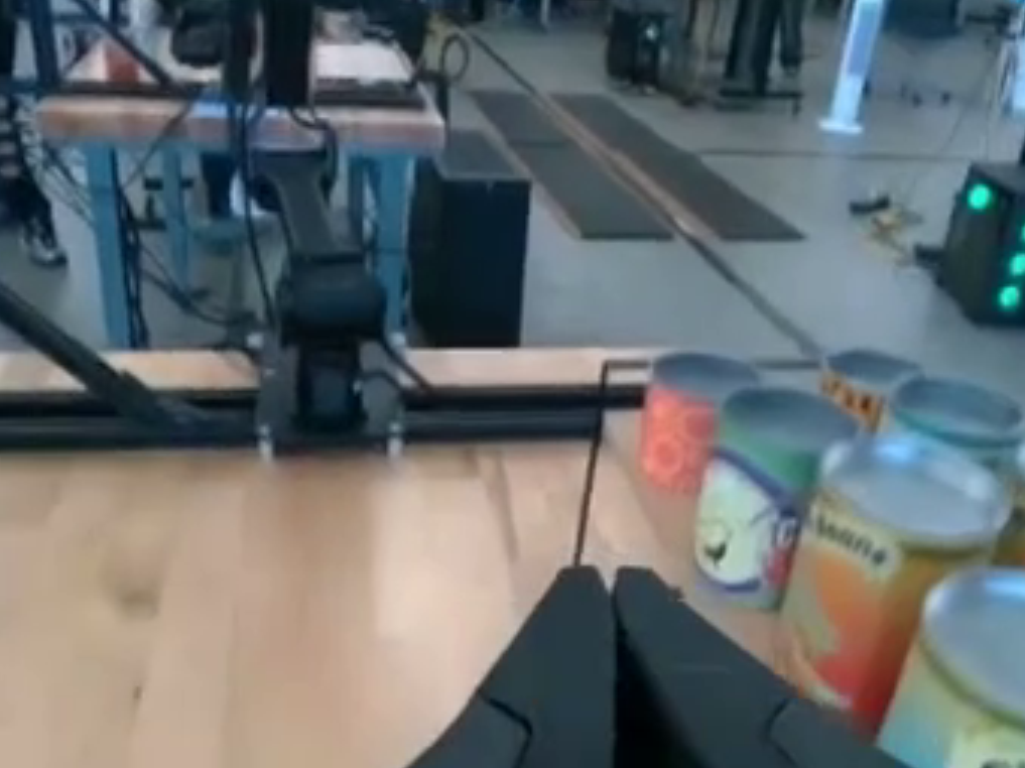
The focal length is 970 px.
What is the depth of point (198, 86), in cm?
212.3
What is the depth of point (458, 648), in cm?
63.2
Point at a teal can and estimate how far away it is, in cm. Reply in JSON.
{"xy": [781, 424], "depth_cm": 42.9}
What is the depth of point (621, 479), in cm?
82.9
